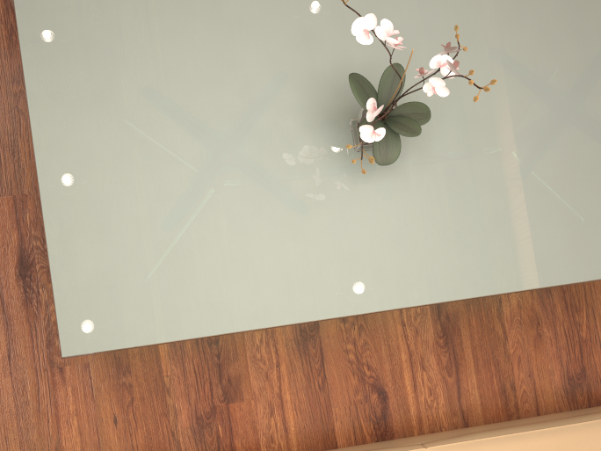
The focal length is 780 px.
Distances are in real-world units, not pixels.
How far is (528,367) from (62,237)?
1595mm

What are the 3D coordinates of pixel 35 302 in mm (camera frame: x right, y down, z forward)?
(-839, 242, 2393)

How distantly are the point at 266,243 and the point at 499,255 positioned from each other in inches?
24.1

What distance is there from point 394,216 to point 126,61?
31.2 inches

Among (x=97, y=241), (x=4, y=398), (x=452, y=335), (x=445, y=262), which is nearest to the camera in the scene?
(x=97, y=241)

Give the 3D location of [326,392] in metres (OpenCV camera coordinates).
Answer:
(0.08, 0.54, 2.50)

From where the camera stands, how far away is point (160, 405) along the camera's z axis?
7.88 ft

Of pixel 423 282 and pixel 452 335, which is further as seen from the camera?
pixel 452 335

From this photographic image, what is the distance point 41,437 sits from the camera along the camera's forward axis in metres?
2.33

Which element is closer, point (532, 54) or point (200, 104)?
point (200, 104)

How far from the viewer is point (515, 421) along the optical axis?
236cm

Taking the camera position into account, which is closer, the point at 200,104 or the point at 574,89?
the point at 200,104

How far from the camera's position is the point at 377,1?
6.99 ft

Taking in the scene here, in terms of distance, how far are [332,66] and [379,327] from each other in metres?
0.90

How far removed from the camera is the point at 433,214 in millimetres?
2059

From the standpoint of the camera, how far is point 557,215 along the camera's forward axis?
2114 millimetres

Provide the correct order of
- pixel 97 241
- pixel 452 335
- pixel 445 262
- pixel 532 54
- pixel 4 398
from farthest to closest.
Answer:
pixel 452 335
pixel 4 398
pixel 532 54
pixel 445 262
pixel 97 241

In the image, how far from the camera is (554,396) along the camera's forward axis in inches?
103

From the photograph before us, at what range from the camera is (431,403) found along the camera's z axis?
2546 mm

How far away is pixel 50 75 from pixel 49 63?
3 centimetres

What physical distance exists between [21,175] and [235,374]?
0.94 m

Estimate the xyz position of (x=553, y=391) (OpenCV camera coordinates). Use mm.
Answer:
(843, 557, 2619)

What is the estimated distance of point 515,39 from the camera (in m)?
2.18
